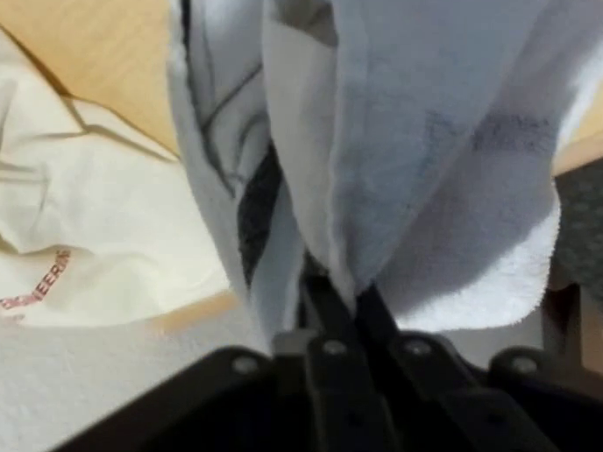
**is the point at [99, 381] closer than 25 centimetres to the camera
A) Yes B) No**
B)

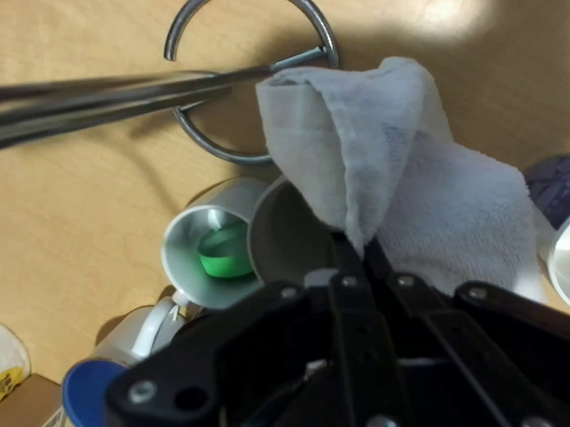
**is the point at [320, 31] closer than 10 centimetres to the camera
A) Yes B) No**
B)

